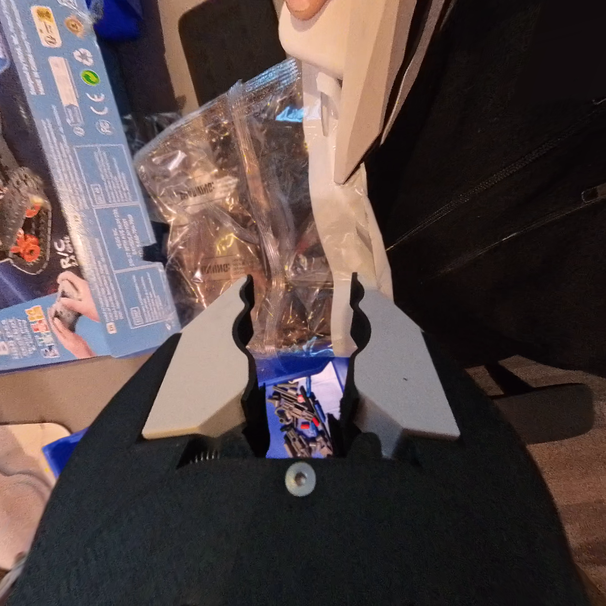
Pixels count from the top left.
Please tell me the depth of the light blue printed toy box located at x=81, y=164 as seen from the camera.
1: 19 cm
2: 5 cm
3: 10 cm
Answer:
1
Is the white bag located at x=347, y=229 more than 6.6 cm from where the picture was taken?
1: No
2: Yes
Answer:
2
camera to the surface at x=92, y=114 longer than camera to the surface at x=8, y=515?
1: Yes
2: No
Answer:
2
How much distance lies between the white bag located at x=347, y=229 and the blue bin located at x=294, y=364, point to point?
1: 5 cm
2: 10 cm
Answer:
2
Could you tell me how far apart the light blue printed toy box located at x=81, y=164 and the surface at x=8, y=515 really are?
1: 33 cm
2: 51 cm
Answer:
2
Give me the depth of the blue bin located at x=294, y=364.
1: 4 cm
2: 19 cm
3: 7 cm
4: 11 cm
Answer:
2
